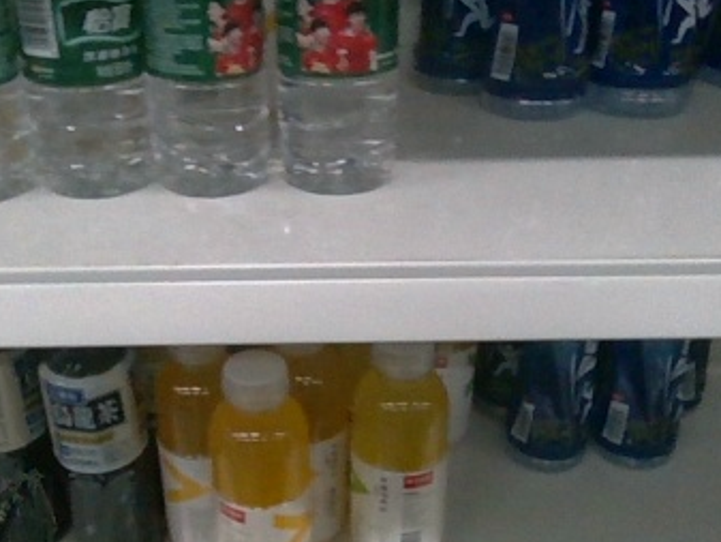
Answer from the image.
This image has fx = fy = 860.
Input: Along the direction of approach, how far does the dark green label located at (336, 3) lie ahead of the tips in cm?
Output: Around 35.3 cm
